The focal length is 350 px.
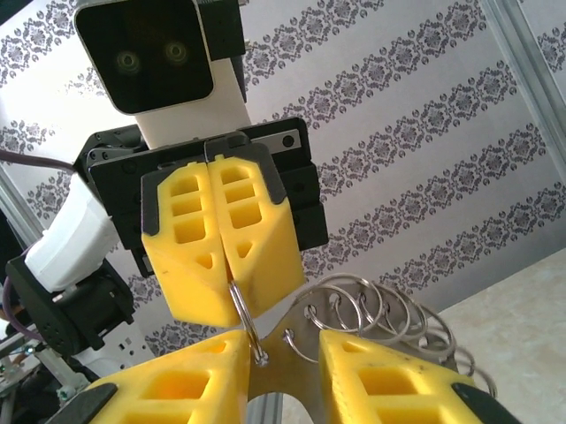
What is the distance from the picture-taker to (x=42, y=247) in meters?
0.366

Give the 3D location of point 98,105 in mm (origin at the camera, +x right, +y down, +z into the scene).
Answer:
(-374, -224, 699)

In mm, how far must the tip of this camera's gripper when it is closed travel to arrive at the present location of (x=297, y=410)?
649

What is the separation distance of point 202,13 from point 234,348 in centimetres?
12.0

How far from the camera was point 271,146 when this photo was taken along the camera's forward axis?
0.572ft

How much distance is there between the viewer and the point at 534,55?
626 millimetres

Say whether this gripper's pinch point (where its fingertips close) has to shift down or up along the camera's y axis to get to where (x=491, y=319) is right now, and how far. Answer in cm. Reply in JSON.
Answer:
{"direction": "down", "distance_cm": 14.4}

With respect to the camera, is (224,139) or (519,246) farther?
(519,246)

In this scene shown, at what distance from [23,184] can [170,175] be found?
0.789 metres

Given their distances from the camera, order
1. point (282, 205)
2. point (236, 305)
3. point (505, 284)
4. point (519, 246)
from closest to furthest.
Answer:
point (236, 305), point (282, 205), point (505, 284), point (519, 246)

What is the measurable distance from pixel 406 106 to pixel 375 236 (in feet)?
0.874

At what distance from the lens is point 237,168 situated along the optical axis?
137 mm

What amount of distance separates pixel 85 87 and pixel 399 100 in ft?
2.055

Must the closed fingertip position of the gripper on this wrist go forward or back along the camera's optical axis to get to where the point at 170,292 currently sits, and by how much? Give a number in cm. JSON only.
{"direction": "forward", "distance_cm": 2.2}

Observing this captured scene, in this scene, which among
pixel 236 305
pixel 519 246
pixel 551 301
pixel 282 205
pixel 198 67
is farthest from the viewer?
pixel 519 246

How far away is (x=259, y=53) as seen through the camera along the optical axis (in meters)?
0.672

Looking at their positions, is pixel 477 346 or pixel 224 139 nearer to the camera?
pixel 224 139

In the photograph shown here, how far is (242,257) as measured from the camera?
0.357ft

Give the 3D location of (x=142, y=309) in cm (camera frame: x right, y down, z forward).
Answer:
(-31.3, 21.0, 77.3)

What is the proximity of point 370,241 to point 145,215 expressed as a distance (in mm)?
651

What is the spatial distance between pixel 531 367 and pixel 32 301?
63.5 cm

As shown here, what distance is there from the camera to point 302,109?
688 mm

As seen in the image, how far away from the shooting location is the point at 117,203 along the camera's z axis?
0.522ft

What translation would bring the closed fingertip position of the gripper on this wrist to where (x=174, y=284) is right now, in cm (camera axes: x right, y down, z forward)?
(-3.6, -1.3, 1.8)

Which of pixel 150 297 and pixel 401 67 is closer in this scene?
pixel 401 67

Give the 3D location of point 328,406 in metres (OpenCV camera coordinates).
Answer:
(0.010, 0.044, 0.080)

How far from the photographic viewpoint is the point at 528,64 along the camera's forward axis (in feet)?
2.085
